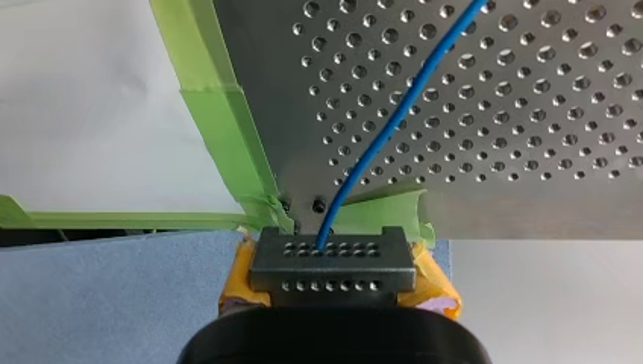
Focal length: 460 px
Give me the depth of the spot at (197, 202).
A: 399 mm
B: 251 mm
A
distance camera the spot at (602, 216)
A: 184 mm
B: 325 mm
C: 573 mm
B
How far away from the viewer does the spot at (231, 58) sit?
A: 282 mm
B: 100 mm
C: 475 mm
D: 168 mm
A
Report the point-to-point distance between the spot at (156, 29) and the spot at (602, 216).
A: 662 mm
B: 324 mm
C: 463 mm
B
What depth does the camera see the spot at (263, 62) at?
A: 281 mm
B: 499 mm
A
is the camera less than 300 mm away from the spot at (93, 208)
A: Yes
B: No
B
